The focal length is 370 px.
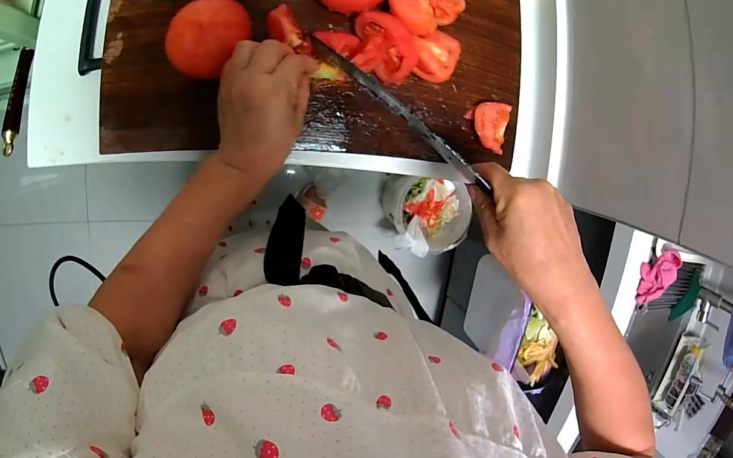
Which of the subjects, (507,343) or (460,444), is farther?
(507,343)

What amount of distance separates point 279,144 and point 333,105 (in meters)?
0.090

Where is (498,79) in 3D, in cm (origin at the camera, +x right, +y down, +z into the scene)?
(15.1, -17.1, 38.0)

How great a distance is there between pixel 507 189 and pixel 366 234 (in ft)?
3.348

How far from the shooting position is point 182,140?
295 millimetres

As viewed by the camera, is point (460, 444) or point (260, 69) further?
point (260, 69)

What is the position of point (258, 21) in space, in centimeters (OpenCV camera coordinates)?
(-9.1, -19.0, 28.7)

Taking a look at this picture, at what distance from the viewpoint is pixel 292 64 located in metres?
0.269

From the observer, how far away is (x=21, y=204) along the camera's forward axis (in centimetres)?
80.7

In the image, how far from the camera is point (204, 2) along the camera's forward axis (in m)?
0.244

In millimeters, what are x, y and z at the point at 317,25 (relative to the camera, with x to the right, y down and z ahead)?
(-42, -196, 316)

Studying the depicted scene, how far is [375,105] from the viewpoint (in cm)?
35.1

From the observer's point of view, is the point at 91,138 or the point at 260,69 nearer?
the point at 260,69

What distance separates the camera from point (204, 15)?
0.239m

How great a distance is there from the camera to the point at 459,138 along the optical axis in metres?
0.386

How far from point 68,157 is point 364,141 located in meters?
0.310

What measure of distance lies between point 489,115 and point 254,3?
25.9cm

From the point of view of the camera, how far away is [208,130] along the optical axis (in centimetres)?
29.6

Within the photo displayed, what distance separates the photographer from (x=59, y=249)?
0.896 meters

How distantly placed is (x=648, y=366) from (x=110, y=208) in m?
1.744

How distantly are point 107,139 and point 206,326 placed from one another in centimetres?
23.6

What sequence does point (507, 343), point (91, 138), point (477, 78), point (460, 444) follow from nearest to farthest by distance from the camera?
point (460, 444) → point (91, 138) → point (477, 78) → point (507, 343)

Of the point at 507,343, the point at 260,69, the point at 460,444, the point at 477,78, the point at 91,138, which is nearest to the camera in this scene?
the point at 460,444
